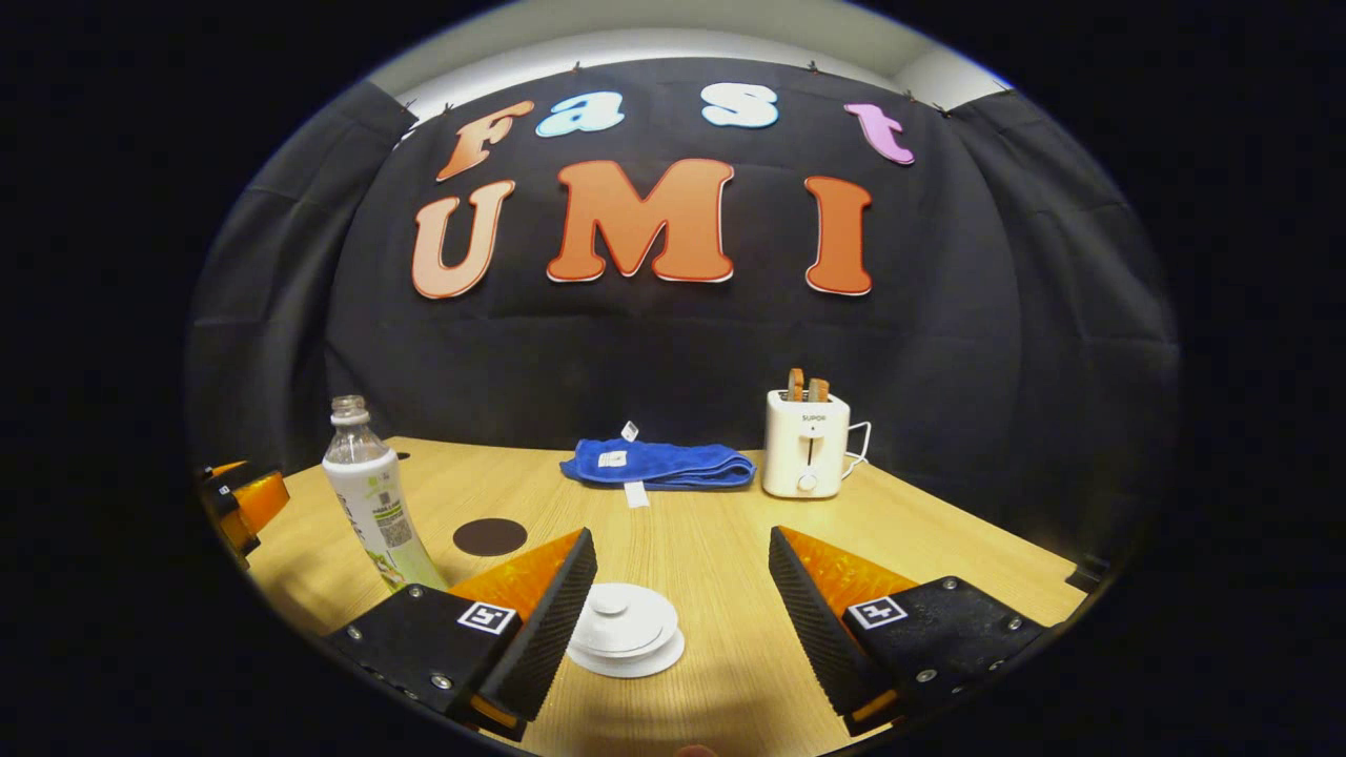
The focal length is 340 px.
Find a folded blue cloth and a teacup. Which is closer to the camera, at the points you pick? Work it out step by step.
Folded blue cloth: pixel (658, 464), depth ≈ 58.5 cm
Teacup: pixel (625, 628), depth ≈ 16.0 cm
Depths: 16.0 < 58.5
Answer: teacup
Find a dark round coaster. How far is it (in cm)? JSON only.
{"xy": [491, 536], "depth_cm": 32.6}
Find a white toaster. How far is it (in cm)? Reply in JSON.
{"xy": [809, 441], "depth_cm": 48.1}
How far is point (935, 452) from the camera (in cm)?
66.6
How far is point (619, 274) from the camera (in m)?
0.667
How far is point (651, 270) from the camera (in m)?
0.672
